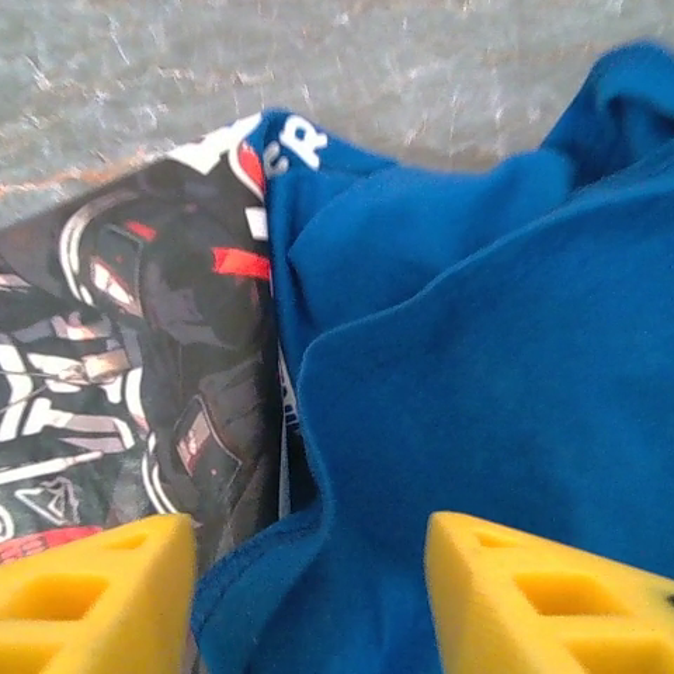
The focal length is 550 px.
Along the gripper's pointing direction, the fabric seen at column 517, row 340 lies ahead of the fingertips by 1.6 inches.
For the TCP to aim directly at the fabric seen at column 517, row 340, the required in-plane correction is 1.8 inches to the right and 0.7 inches up.
